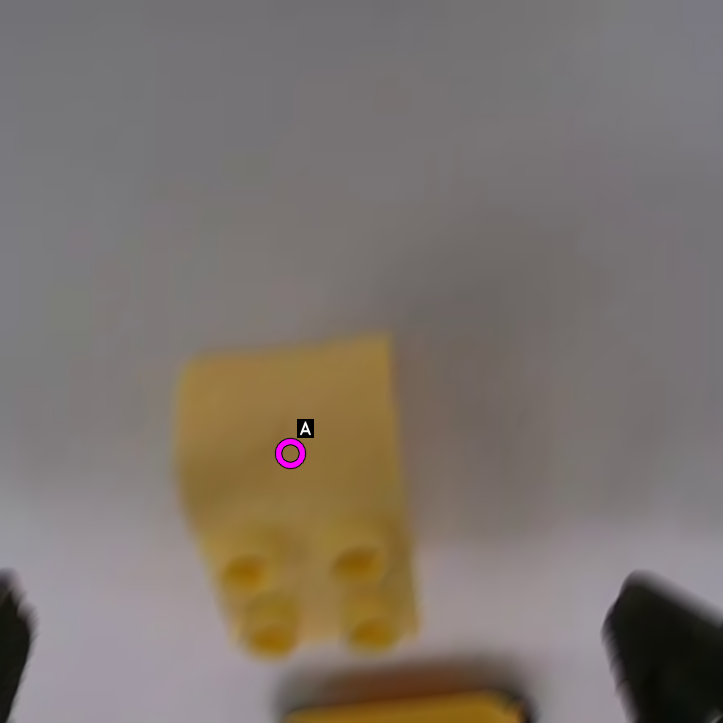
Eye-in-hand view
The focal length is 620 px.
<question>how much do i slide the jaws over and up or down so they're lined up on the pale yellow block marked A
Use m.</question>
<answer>0.003 meters to the left / 0.027 meters up.</answer>
